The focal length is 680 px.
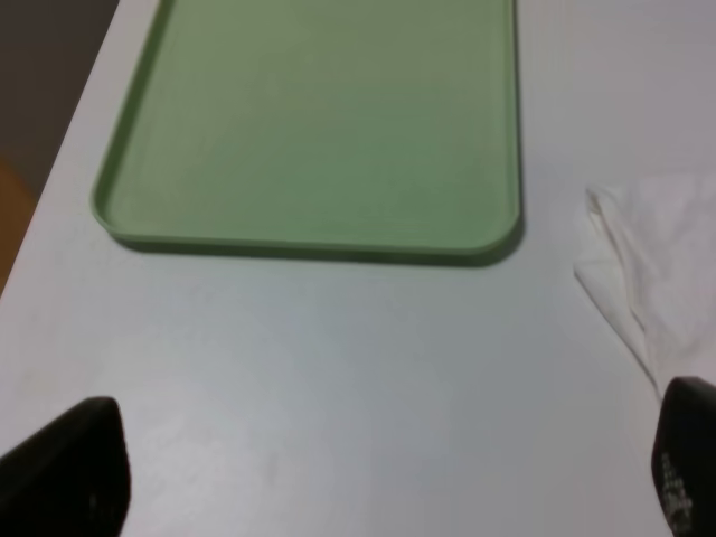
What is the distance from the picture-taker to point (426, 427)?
1.054 ft

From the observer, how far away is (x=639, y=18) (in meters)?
0.492

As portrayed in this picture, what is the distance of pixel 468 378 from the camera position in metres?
0.335

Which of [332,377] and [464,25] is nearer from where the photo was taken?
[332,377]

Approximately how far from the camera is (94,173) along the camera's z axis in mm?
437

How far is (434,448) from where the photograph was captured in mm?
315

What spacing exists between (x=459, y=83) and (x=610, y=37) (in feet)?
0.386

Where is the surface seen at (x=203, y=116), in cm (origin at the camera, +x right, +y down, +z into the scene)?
(-10.2, -9.8, 45.4)

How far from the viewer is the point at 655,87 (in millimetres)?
448

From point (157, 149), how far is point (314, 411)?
0.699 ft

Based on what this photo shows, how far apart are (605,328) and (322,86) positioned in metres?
0.242

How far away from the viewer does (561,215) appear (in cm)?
39.2

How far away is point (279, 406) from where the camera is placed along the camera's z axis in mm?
333

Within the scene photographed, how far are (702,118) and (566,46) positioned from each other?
103 millimetres

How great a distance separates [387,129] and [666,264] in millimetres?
183

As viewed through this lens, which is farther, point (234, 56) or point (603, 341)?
point (234, 56)

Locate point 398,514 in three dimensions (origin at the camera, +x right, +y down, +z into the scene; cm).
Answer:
(1.9, 10.9, 29.8)

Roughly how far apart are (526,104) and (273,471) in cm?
28.1

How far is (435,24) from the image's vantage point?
1.607ft

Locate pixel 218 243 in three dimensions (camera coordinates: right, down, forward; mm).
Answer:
(-78, -12, 388)
